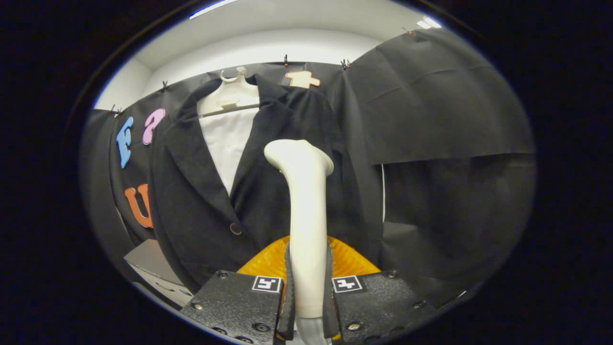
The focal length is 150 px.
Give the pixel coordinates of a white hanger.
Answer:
[230, 98]

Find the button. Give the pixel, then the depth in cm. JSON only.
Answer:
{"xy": [235, 229], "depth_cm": 19.2}

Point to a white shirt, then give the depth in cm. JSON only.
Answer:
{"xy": [227, 143], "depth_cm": 21.5}

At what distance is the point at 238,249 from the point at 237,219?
0.059 metres

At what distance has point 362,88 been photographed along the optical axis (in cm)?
70.2

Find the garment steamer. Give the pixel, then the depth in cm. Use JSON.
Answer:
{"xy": [306, 225], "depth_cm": 11.6}

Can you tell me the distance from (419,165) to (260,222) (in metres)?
0.656

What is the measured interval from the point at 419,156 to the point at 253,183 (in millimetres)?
588

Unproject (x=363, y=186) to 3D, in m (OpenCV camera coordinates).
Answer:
(0.280, 0.072, 0.790)

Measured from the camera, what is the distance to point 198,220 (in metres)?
0.184

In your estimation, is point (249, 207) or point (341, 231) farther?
point (341, 231)

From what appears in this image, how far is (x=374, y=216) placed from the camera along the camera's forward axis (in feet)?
2.601

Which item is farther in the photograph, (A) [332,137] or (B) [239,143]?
(A) [332,137]

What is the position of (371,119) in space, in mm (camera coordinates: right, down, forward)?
(307, -321, 692)

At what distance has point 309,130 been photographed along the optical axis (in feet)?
0.801

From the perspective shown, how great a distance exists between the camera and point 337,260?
95mm

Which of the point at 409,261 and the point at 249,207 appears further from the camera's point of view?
the point at 409,261

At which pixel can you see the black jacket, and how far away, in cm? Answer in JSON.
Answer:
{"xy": [206, 191], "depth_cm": 18.3}

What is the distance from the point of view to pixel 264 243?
204mm

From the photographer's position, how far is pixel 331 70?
80.8cm

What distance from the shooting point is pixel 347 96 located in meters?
0.829

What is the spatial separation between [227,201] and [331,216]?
15.9 centimetres
